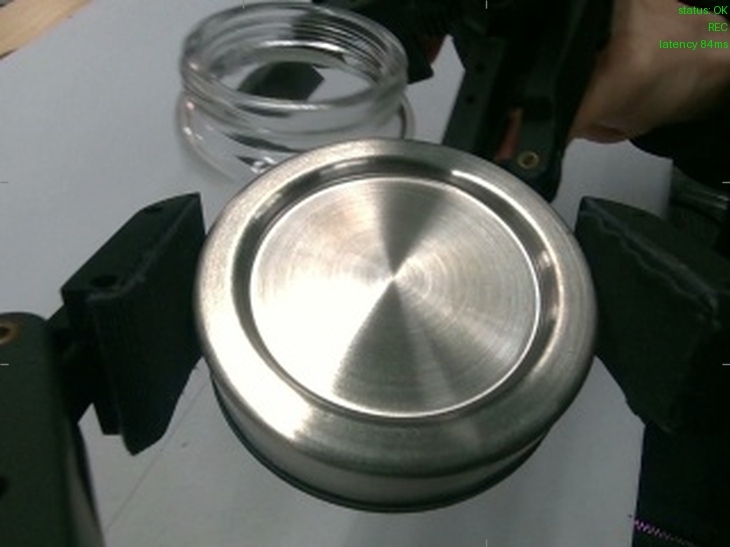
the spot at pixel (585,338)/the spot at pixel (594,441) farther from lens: The spot at pixel (594,441).
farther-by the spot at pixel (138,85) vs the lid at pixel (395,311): 29.6 cm.
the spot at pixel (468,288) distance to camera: 9.1 cm.
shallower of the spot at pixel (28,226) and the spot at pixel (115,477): The spot at pixel (115,477).
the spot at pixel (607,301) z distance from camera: 9.4 cm.
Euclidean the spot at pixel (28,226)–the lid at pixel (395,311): 29.9 cm.
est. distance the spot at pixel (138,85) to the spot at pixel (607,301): 39.8 cm.
